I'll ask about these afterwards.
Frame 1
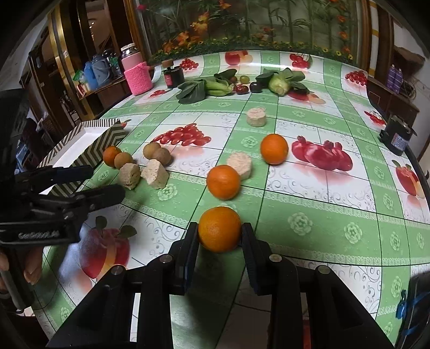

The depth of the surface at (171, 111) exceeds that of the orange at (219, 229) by 21.2 cm.
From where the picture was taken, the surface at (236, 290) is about 9.8 cm away.
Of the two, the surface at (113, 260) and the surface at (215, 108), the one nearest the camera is the surface at (113, 260).
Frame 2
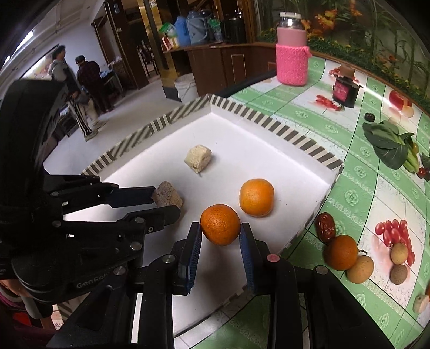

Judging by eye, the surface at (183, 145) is 23.1 cm from the camera.
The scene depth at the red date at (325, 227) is 11.8 cm.
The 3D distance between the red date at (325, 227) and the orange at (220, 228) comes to 9.5 cm.
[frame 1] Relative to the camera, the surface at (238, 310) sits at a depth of 8.7 cm.
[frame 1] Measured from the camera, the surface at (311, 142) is 19.5 cm away.
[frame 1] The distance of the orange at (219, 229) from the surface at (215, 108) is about 24.2 cm.
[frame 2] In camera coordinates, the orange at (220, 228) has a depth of 10.7 cm.
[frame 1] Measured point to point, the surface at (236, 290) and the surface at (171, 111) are 31.9 cm apart.
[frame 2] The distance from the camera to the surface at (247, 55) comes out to 106.2 cm.
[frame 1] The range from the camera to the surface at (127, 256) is 12.5 cm.
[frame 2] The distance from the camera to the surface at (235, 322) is 9.3 cm.
